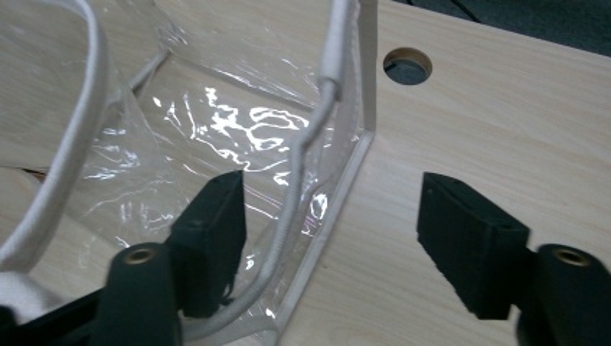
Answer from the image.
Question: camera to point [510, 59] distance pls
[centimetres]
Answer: ~31.6 centimetres.

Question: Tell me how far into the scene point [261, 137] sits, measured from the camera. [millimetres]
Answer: ~296 millimetres.

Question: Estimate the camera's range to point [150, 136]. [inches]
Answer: ~12.0 inches.

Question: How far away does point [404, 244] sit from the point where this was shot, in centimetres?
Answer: ~25.4 centimetres.

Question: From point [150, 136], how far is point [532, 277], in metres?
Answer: ~0.315 metres.

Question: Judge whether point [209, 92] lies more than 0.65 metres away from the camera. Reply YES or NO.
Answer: NO.

